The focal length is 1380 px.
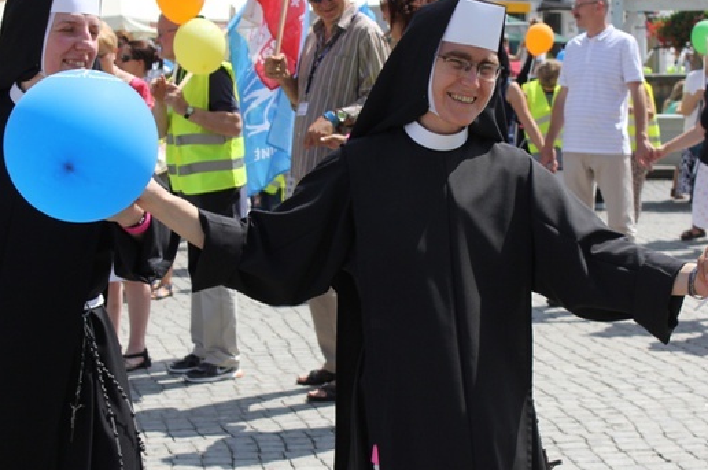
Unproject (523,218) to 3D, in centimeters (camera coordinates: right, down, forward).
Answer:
(44, -4, 358)

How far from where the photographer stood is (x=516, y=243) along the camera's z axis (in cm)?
355

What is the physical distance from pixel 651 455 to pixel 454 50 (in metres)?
3.21

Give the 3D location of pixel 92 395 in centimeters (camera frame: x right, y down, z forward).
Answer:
(-72, 44, 379)

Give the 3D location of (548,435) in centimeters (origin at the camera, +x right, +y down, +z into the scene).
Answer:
(92, 95, 658)

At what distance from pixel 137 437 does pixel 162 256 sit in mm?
586

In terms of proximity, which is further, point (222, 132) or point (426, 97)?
point (222, 132)

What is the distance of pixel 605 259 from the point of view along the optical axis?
11.5 ft

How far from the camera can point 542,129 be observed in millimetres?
14085

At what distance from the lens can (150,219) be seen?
363cm

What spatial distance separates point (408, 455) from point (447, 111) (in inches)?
34.6

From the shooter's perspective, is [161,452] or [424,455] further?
[161,452]

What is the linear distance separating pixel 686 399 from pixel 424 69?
13.7 feet

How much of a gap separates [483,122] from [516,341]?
595mm

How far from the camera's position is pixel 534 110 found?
14147 millimetres

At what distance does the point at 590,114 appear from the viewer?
384 inches

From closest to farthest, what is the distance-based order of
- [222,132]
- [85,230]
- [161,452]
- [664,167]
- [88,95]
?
1. [88,95]
2. [85,230]
3. [161,452]
4. [222,132]
5. [664,167]

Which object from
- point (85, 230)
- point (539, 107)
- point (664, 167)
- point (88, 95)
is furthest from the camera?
point (664, 167)

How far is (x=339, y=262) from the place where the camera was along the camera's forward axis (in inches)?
141

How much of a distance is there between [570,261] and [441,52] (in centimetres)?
63

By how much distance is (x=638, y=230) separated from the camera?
14450 mm

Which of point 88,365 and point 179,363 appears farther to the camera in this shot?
point 179,363

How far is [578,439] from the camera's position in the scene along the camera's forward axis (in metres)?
6.49
